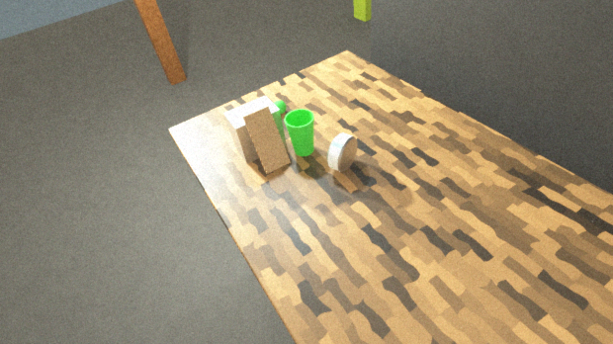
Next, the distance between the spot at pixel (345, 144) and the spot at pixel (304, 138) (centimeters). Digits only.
11.2

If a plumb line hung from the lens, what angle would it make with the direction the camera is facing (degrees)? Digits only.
45

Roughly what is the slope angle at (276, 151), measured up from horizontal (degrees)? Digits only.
62

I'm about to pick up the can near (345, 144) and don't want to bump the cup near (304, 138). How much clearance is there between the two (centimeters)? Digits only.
6.6

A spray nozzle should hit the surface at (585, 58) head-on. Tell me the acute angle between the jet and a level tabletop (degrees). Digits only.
0

